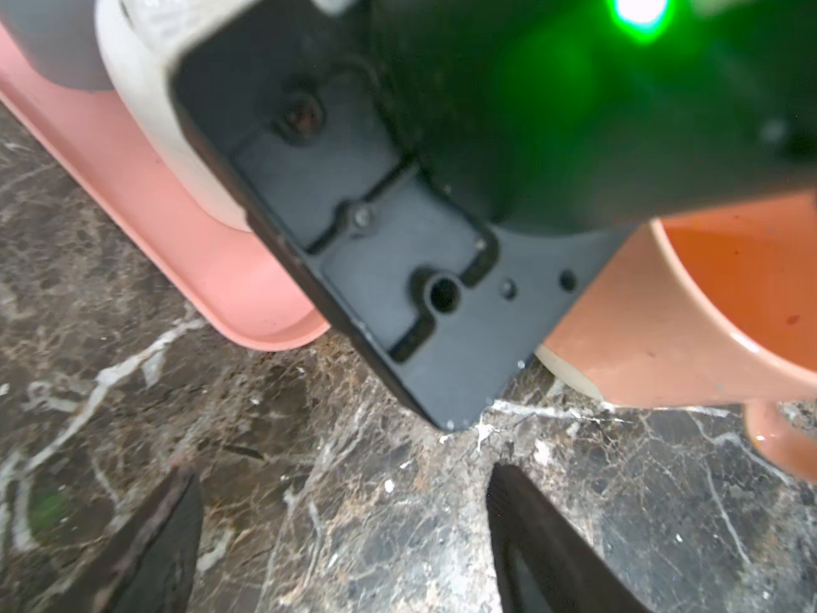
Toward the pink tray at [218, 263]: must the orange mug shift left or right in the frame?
left
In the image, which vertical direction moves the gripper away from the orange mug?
down
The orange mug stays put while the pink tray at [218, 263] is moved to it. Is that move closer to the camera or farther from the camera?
closer
